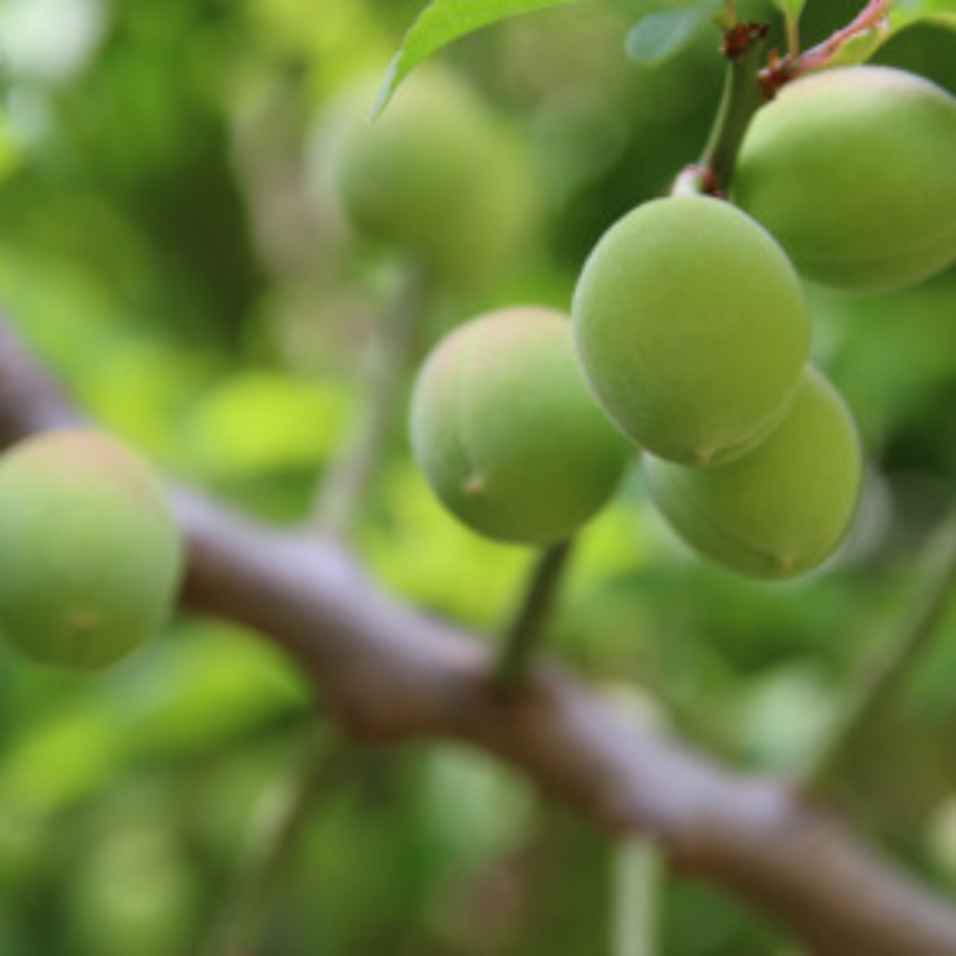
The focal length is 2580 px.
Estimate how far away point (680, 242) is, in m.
0.277
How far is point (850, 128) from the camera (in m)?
0.286
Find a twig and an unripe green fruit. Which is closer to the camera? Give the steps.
Twig: pixel (529, 616), depth ≈ 36.5 cm
Unripe green fruit: pixel (690, 329), depth ≈ 27.9 cm
Compare the depths: 27.9 < 36.5
Answer: unripe green fruit
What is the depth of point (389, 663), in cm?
41.4
